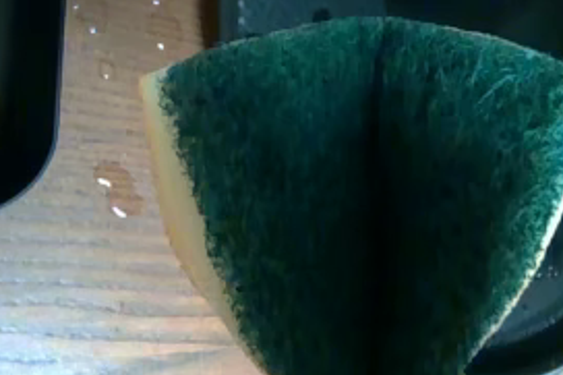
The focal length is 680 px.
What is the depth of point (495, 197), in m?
0.075
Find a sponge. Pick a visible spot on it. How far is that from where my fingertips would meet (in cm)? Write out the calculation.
Where the fingertips would meet: pixel (356, 363), depth ≈ 9.5 cm
Sponge: pixel (369, 141), depth ≈ 8.0 cm
Forward = object depth - fingertip depth = 8.0 - 9.5 = -1.5 cm
Right of the fingertips ≈ 0.2 cm
Down from the fingertips ≈ -3.2 cm
Straight-line distance = √(forward² + right² + down²) = √((-1.5)² + 0.2² + (-3.2)²) = 3.5 cm
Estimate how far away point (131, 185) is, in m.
0.250
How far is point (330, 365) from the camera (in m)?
0.072
